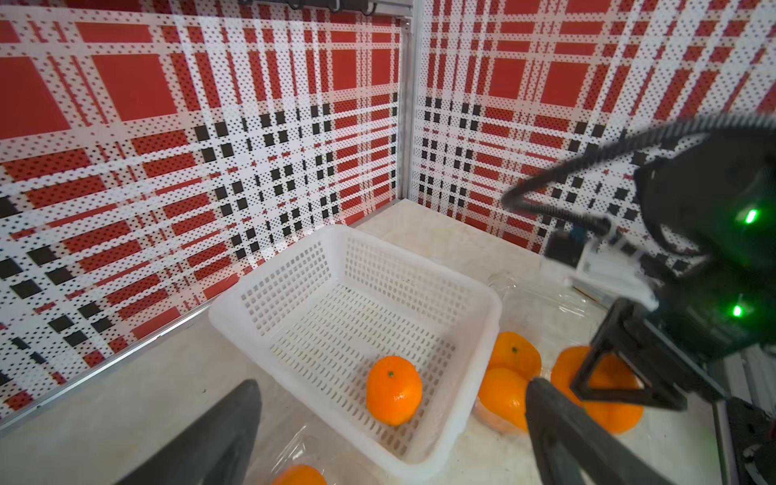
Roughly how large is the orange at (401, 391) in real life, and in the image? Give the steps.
Real size ≈ 7.0 cm
Edge pixels: (366, 391), (422, 391)
Apparent size = 422 - 366 = 56 px
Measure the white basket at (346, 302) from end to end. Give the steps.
Real size ≈ 35.1 cm
Edge pixels: (282, 252), (471, 407)
Apparent size = √((471 - 282)² + (407 - 252)²) = 244 px
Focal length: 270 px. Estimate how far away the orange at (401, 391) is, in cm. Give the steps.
Depth = focal length × real size / apparent size = 270 × 7.0 / 56 = 33.8 cm
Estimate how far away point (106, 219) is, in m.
0.386
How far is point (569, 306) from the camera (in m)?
0.524
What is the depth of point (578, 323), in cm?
49.2
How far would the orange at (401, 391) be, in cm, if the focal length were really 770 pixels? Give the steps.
Depth = focal length × real size / apparent size = 770 × 7.0 / 56 = 96.2 cm
